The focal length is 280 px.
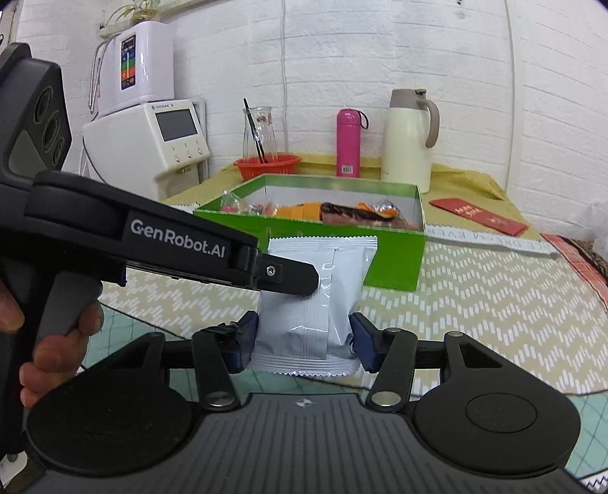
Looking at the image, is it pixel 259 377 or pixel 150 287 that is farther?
pixel 150 287

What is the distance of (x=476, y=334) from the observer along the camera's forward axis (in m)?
0.220

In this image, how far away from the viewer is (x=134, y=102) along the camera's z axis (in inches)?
26.23

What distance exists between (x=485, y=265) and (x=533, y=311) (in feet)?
0.347

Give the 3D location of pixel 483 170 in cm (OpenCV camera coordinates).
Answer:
(50.9, -21.9, 66.8)

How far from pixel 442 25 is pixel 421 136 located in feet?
1.202

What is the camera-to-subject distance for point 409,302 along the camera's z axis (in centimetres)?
27.4

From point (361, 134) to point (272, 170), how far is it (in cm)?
27.6

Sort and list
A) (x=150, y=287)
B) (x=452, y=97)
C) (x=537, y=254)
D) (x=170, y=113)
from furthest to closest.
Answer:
(x=170, y=113) > (x=452, y=97) > (x=537, y=254) > (x=150, y=287)

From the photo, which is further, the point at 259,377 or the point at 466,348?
the point at 259,377

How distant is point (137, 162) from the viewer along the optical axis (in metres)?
0.727

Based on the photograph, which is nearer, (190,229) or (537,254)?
(190,229)

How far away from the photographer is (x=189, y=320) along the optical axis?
0.842ft

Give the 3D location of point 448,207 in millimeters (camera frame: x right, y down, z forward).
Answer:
(304, -84, 542)

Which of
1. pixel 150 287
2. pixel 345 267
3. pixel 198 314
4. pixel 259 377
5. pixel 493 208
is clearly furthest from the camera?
pixel 493 208

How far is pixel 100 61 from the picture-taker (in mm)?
583

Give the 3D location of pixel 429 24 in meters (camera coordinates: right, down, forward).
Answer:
(0.342, -0.608, 0.536)

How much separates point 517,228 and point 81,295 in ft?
2.024

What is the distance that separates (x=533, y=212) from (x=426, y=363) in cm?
88.1

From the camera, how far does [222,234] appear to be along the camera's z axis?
0.291 feet

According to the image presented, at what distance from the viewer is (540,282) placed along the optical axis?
0.923 feet

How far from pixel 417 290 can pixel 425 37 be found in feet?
2.316

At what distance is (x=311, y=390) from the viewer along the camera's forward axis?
0.614 feet
